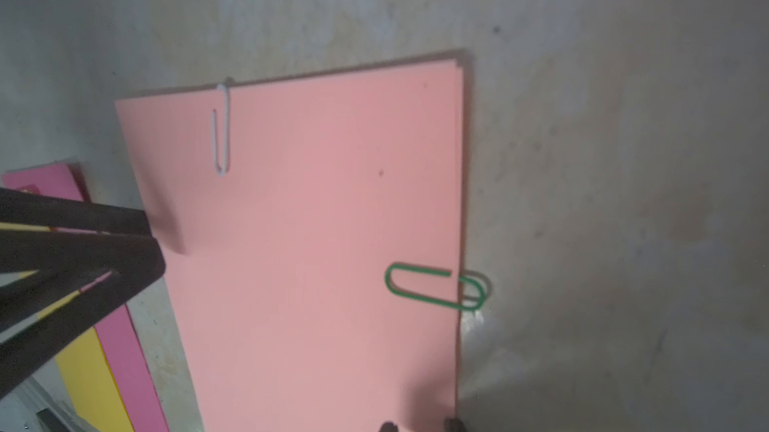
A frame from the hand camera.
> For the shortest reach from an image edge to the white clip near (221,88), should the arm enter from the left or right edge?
left
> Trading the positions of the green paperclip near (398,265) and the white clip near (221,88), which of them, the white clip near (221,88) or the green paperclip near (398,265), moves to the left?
the green paperclip
